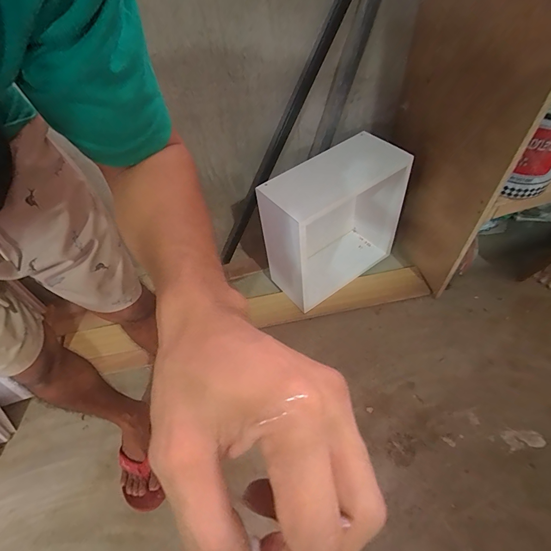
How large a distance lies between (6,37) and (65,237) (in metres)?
0.338

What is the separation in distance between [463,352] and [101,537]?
1.031 metres

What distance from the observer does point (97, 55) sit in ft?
0.707

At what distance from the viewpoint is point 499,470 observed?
2.563 feet

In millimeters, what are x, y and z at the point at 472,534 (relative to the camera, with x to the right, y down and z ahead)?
(425, 559, 720)

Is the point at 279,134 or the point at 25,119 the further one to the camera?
the point at 279,134

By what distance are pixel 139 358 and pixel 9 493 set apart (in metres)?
0.427

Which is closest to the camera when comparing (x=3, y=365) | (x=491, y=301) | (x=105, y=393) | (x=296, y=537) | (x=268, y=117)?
(x=296, y=537)

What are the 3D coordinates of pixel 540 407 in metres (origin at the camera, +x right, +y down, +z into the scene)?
(0.684, 0.342, 0.861)

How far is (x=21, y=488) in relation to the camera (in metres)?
0.835

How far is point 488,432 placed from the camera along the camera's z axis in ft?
2.747

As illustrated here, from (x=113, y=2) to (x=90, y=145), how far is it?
98 millimetres

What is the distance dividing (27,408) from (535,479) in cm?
130.2

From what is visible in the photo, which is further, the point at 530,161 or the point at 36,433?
the point at 36,433

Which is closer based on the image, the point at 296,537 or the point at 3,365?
the point at 296,537

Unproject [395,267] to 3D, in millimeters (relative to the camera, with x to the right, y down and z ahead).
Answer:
(407, -27, 1126)

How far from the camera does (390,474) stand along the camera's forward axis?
2.634 ft

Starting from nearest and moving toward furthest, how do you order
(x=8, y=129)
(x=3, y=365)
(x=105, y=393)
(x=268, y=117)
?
(x=8, y=129)
(x=3, y=365)
(x=105, y=393)
(x=268, y=117)

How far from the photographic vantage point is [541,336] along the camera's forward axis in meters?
0.948

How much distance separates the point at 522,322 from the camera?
3.217 feet

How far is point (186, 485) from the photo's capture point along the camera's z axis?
4.96 inches

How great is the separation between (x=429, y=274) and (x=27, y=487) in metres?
1.234

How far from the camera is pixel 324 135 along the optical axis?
3.060 feet
